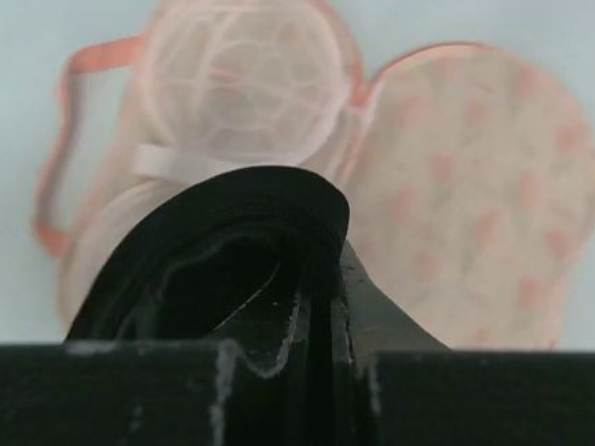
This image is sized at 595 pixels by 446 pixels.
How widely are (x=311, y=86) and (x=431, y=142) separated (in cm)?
10.0

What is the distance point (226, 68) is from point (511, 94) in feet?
0.725

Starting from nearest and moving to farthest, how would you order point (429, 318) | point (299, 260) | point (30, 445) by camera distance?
point (30, 445) → point (299, 260) → point (429, 318)

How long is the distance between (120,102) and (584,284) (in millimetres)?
376

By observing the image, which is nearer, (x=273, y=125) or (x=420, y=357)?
(x=420, y=357)

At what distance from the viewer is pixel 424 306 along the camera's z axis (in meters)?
0.375

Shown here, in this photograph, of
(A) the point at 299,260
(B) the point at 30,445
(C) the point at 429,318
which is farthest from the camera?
(C) the point at 429,318

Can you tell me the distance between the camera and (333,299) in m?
0.099

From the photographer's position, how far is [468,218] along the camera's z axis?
0.384 m

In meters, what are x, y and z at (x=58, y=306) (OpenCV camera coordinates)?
(-0.173, 0.060, 0.401)

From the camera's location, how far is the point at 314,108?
399 mm

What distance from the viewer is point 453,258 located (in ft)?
1.248

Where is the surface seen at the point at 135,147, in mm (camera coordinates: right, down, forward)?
(-120, -56, 400)

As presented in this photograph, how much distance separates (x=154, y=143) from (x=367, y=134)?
157 millimetres

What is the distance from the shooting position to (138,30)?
1.393 ft

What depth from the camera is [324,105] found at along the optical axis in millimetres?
397

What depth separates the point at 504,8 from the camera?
414mm

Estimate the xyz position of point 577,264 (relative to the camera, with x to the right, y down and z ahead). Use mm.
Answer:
(206, 31, 387)

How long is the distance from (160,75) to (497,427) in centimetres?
40.9

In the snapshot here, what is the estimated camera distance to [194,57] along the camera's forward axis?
1.350ft

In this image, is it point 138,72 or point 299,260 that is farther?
point 138,72

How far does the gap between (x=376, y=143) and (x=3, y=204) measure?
0.284 m

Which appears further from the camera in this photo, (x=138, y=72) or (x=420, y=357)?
(x=138, y=72)
